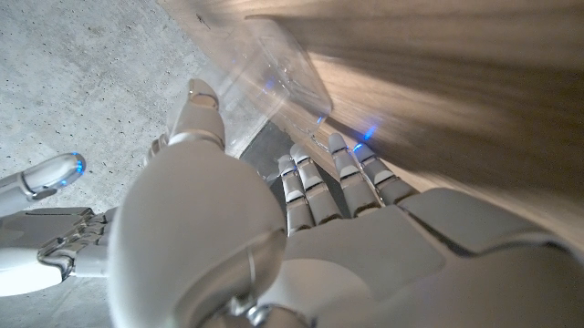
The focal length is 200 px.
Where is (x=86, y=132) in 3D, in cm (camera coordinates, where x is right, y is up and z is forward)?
(-84.1, 15.5, 82.2)

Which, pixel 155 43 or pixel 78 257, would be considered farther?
pixel 155 43

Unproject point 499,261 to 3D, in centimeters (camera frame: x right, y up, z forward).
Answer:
(5.1, -2.0, 5.0)

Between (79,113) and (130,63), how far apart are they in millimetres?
264

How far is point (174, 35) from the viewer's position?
878 mm

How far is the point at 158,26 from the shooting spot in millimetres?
839

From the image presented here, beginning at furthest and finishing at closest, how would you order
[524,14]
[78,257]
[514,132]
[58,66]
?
[58,66] > [78,257] > [514,132] > [524,14]

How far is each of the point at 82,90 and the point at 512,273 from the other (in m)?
1.175

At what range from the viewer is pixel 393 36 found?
77 millimetres

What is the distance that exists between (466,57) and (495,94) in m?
0.014

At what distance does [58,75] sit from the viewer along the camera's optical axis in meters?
0.737

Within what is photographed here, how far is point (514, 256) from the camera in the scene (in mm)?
50

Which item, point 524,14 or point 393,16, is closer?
point 524,14

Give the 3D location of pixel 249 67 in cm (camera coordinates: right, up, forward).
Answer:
(-2.8, 6.4, 13.3)

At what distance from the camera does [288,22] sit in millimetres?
123

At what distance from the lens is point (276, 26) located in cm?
12.6

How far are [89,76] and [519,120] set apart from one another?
3.811 ft

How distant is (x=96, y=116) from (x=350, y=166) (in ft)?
3.650

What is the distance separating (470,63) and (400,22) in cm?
2.6

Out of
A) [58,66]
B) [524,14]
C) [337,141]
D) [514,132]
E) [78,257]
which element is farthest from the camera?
[58,66]

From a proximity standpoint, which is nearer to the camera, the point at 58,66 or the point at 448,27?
the point at 448,27

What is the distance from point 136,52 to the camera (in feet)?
2.710

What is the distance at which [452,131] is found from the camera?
0.298 ft
